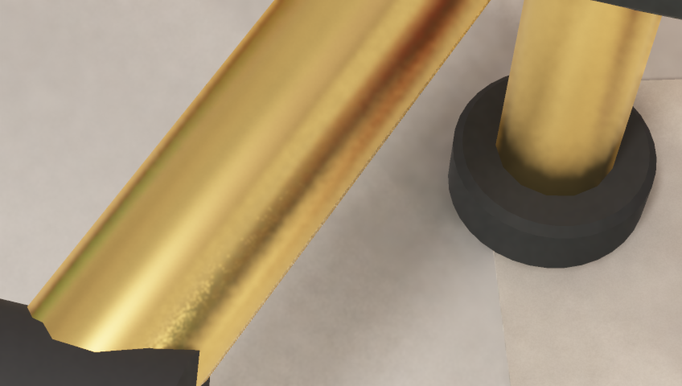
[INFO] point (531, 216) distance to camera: 64.8 cm
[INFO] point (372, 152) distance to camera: 44.8 cm
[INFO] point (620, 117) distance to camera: 61.3 cm
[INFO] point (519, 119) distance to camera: 62.5 cm
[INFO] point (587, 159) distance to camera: 63.0 cm
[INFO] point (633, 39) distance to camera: 56.3 cm
